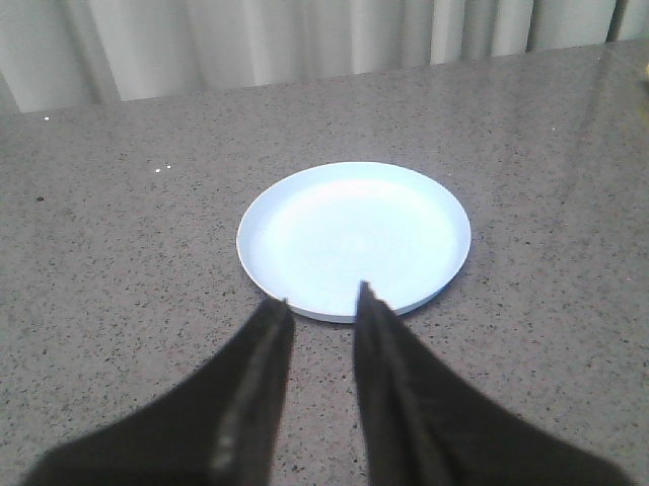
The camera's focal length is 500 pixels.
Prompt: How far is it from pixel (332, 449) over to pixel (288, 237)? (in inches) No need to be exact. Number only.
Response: 7

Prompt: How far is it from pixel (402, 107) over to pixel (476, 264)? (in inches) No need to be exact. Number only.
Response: 10

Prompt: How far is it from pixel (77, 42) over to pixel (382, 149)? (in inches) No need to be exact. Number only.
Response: 16

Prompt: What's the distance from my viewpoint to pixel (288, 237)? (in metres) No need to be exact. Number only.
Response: 0.42

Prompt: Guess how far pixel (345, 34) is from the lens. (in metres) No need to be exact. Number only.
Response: 0.65

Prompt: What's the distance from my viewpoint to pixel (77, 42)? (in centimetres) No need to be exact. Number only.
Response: 63

